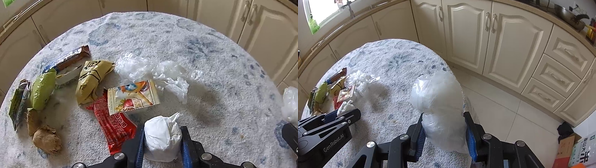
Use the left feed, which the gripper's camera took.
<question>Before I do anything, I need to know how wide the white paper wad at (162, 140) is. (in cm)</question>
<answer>I'd say 2.7 centimetres.</answer>
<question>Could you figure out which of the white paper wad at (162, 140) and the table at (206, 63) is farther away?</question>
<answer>The table is the more distant one.</answer>
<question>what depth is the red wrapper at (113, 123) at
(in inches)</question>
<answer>Approximately 5.1 inches.</answer>
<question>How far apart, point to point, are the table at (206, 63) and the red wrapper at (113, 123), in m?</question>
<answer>0.144 metres</answer>
